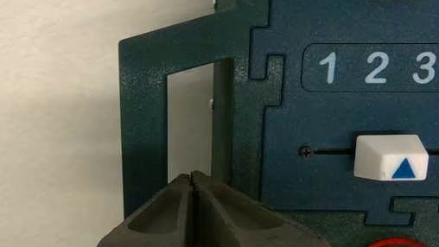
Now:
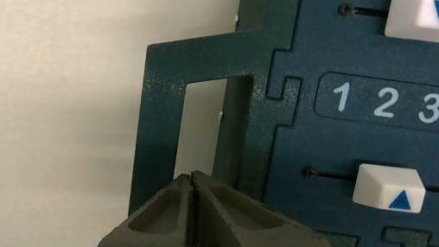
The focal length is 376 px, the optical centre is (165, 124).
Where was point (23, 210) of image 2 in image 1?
out of view
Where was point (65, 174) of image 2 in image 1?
out of view
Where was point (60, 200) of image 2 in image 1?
out of view
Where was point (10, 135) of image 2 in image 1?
out of view
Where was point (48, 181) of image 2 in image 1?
out of view
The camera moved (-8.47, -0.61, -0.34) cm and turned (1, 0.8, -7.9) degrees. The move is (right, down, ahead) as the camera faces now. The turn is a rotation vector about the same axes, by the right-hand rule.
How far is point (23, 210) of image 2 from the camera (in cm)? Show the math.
In image 1: out of view, so can't triangulate
Depth ≈ 24.0 cm
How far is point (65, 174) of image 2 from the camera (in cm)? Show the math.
In image 1: out of view, so can't triangulate
Depth ≈ 23.4 cm
